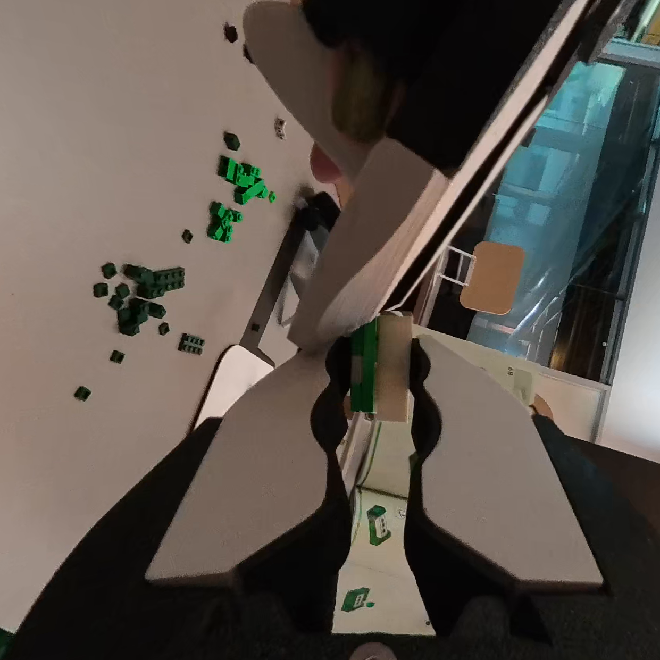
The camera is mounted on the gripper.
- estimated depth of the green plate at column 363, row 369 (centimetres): 11.5
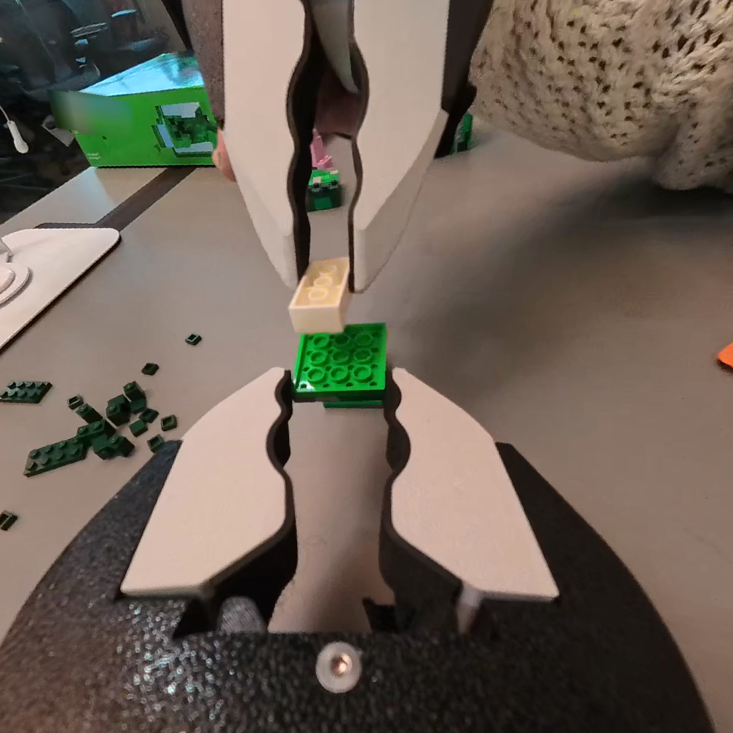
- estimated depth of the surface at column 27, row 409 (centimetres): 22.7
